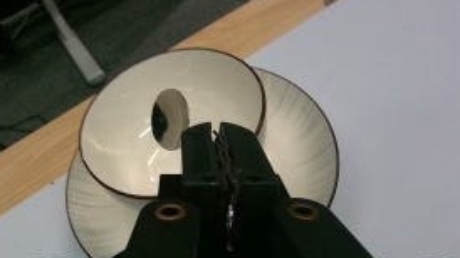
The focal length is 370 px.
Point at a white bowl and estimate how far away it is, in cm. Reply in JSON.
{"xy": [202, 86], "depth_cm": 25.3}
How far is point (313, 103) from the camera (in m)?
0.246
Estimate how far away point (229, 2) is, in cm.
155.9
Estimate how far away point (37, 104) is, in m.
1.446
